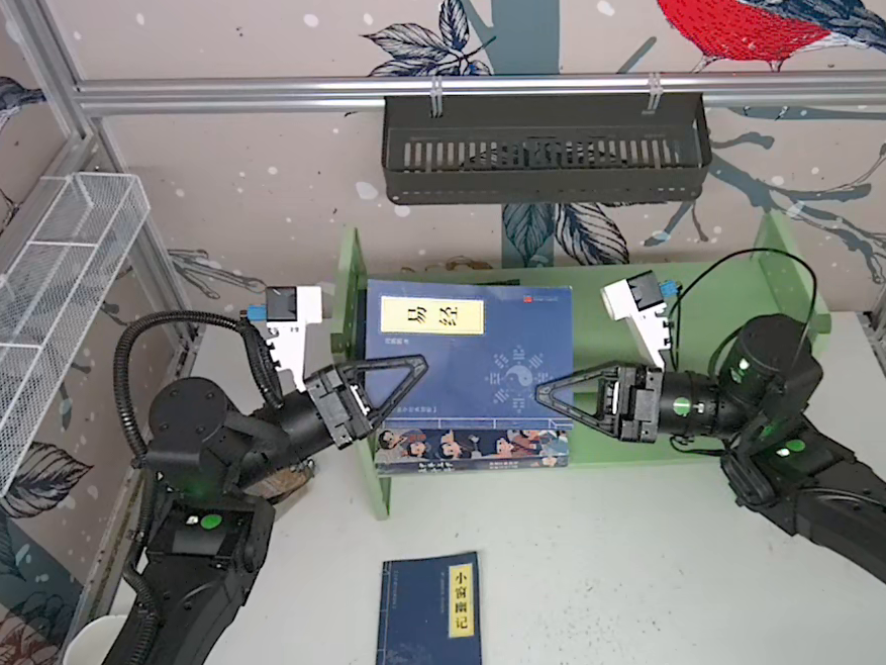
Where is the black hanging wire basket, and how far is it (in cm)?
(440, 149), 95.3 cm
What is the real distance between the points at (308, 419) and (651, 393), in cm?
28.5
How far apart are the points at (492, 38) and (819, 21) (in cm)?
40.6
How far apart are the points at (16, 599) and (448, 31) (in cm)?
85.7
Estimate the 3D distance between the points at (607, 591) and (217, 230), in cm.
78.1
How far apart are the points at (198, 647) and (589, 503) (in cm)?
58.9
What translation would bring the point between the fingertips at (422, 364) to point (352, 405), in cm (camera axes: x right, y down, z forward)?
-5.5, 3.6, -4.0
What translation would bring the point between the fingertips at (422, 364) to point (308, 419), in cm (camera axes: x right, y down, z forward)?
-8.9, 4.7, -5.0
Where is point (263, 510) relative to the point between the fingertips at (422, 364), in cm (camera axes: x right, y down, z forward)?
-12.1, 12.0, -6.7
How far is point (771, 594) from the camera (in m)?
0.935
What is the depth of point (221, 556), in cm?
54.6
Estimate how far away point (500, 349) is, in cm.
65.9
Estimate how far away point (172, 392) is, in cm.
54.1
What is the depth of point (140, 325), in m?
0.554
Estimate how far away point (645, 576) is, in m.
0.933
